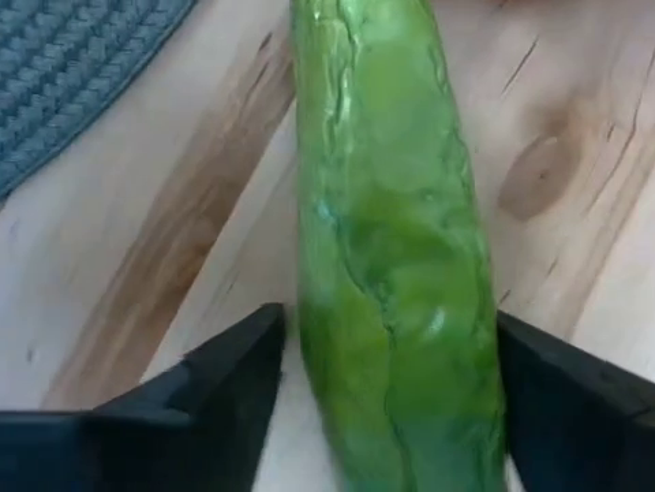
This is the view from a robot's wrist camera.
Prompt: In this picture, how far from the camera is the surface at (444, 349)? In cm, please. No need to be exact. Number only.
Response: 8

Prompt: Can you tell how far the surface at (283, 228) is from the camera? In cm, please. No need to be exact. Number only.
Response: 10

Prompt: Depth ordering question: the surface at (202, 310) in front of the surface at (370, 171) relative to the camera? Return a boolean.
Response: False

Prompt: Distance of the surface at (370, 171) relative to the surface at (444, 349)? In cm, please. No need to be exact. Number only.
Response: 3

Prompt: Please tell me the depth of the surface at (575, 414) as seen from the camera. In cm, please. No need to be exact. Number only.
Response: 7

